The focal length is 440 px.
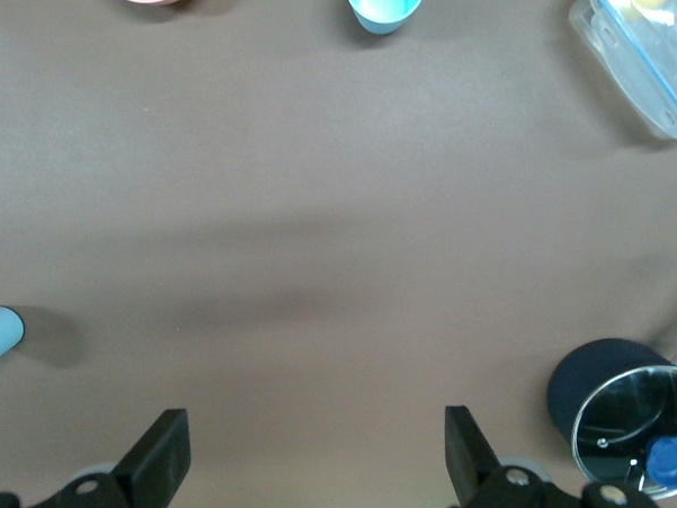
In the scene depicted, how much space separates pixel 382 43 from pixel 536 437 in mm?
544

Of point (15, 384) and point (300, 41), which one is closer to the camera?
point (300, 41)

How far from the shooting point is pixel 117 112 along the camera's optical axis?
515mm

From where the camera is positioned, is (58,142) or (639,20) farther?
(58,142)

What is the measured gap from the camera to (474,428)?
13.0 cm

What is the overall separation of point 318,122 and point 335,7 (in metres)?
0.124

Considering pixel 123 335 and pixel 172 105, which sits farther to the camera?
pixel 123 335

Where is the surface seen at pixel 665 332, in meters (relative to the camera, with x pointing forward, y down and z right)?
(0.542, 0.101, 0.417)

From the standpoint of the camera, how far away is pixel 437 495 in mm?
614

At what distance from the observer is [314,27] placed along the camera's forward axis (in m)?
0.484

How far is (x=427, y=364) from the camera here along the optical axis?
568 millimetres

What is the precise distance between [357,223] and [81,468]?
53.3cm

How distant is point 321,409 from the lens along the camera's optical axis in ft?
1.938

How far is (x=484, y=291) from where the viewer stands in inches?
21.33

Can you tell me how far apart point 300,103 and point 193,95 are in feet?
0.409

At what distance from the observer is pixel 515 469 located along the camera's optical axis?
0.106 meters

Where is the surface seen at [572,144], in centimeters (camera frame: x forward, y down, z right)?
(49.7, -12.7, 27.2)

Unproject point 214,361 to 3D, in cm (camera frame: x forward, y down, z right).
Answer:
(58.2, 14.2, -16.4)

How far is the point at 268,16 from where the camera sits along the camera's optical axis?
483 mm

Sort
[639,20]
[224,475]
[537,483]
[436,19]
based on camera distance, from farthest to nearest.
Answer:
[224,475], [436,19], [639,20], [537,483]

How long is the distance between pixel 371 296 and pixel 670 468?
0.369m

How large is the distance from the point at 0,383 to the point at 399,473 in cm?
56.7

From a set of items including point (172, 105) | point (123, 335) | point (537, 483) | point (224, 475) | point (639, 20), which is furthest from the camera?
point (224, 475)
